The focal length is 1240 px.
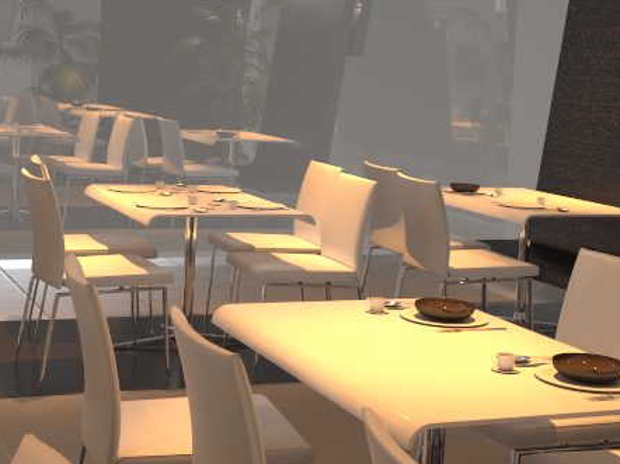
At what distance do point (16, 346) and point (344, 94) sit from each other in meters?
3.63

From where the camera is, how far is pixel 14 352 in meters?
5.76

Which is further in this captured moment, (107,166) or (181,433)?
(107,166)

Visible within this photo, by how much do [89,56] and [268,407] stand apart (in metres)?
4.97

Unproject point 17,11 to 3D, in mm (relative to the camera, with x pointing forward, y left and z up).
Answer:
(7714, 1854, 1393)

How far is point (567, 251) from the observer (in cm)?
716

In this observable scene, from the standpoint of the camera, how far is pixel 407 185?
20.2ft

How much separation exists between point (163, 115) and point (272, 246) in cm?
223

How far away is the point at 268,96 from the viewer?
27.9 ft

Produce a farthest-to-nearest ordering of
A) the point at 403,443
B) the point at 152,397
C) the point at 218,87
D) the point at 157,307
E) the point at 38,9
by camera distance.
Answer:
the point at 218,87, the point at 38,9, the point at 157,307, the point at 152,397, the point at 403,443

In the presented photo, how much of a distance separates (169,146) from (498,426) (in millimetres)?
5176

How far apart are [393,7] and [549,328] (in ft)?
9.58

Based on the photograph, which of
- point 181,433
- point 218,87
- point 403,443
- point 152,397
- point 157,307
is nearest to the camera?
point 403,443

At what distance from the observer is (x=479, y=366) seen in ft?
9.70

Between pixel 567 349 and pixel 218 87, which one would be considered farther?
pixel 218 87

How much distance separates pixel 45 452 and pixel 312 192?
195 inches

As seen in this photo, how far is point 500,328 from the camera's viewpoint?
11.1ft

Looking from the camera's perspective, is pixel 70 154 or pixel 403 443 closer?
pixel 403 443

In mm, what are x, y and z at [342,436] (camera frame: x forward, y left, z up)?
(4804, -123, -772)

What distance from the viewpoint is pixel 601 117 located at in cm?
710

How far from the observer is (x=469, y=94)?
9142mm

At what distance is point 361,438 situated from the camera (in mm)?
4801

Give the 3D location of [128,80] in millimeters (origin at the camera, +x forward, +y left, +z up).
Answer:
(8078, 1197, 997)
